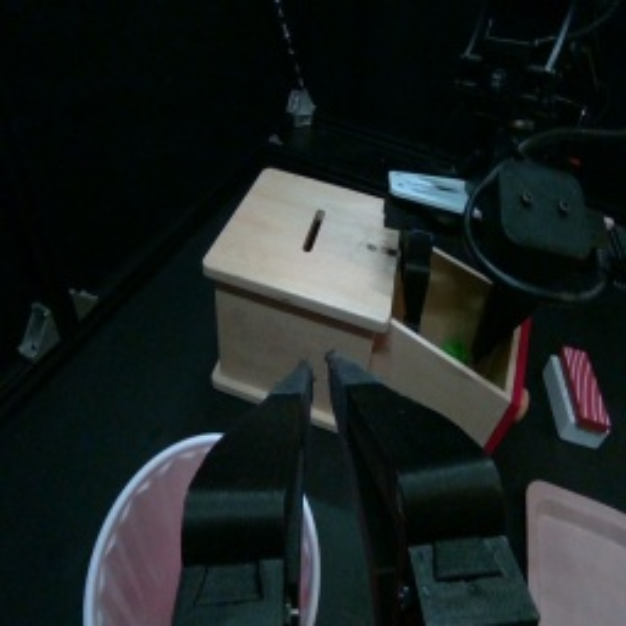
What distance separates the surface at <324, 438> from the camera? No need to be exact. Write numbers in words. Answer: thirty-six centimetres
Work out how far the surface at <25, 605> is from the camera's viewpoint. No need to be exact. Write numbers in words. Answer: twenty-six centimetres
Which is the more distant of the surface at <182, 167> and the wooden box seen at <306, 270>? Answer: the surface at <182, 167>
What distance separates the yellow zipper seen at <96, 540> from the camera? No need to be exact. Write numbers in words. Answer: not visible
